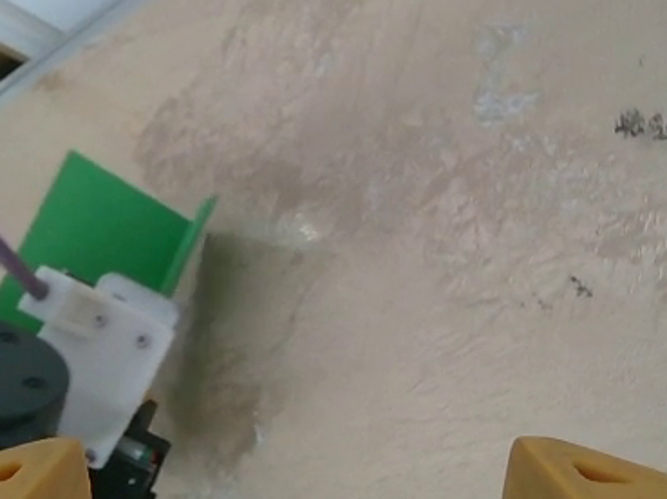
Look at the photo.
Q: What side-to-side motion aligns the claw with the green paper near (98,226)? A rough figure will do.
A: left: 11 cm
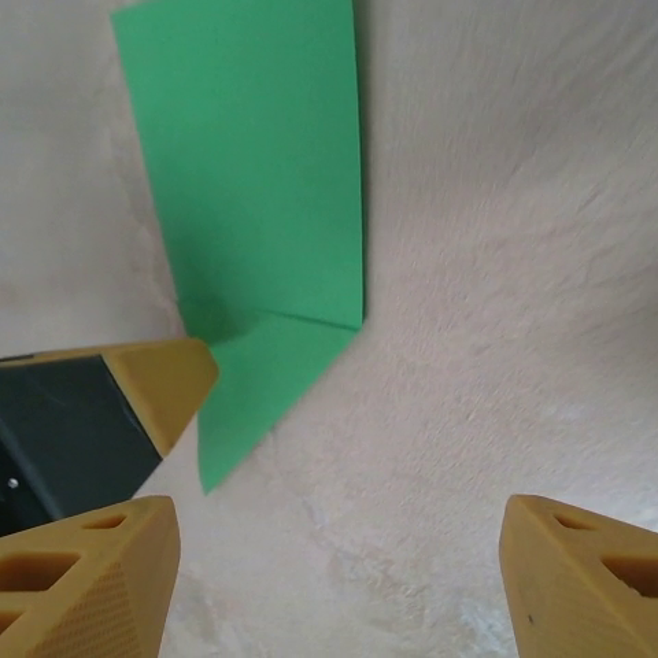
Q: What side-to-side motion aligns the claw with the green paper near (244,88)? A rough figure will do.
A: left: 3 cm
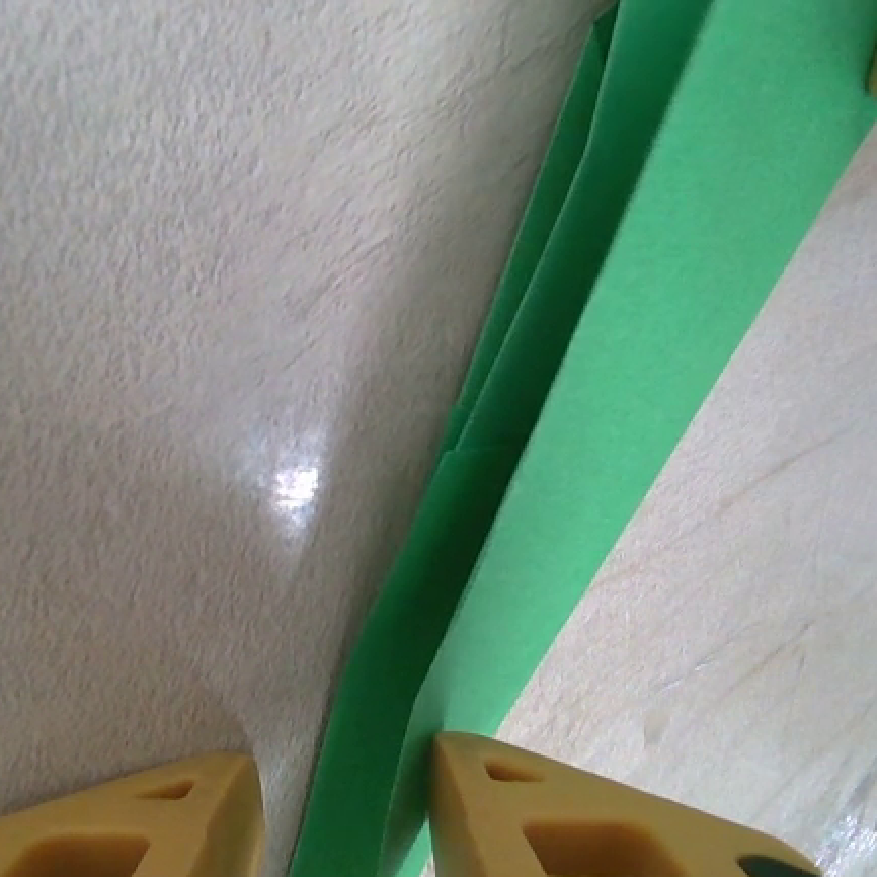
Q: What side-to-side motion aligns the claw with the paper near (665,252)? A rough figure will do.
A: right: 4 cm
